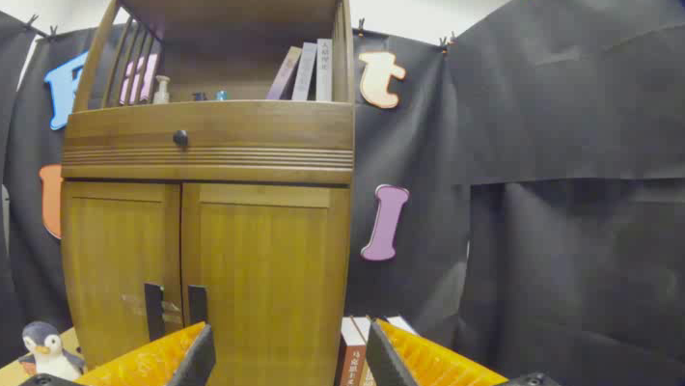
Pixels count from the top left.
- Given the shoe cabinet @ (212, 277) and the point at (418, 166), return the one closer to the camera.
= shoe cabinet @ (212, 277)
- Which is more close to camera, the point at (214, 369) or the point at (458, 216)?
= point at (214, 369)
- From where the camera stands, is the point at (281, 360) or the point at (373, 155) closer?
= point at (281, 360)
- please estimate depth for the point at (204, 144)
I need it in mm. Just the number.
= 458
